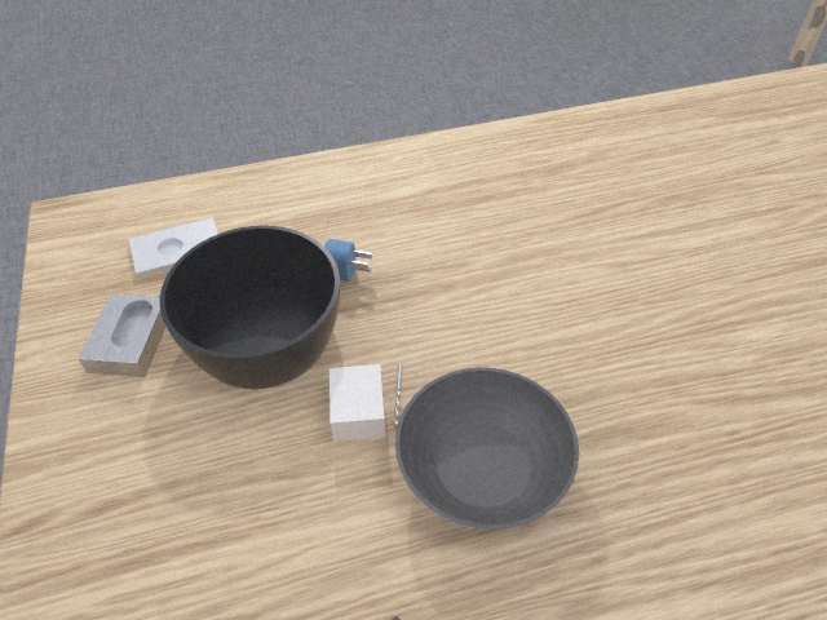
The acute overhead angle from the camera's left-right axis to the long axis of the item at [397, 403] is 87 deg.
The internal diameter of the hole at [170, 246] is 23 mm.
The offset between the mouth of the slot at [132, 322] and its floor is 8 mm.
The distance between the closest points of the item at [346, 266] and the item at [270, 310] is 12 mm.
